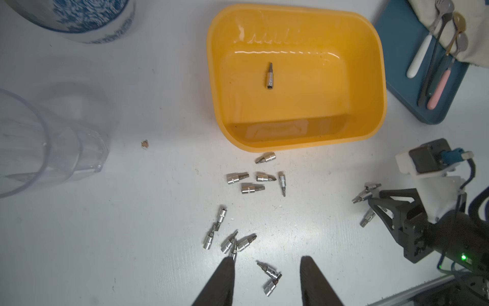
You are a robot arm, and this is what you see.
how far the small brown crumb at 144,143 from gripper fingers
Approximately 8.6 inches.

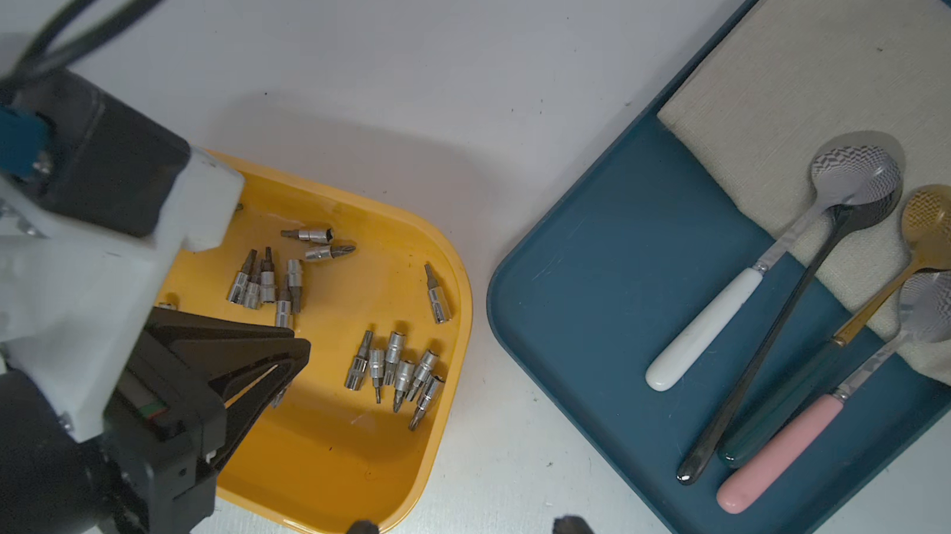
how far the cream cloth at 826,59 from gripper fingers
Approximately 12.2 inches.

